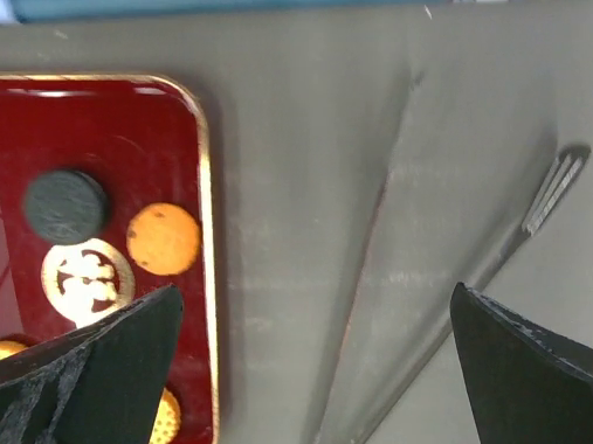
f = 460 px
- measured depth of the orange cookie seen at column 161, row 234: 10.5 inches
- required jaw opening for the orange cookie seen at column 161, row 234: 1.7 inches
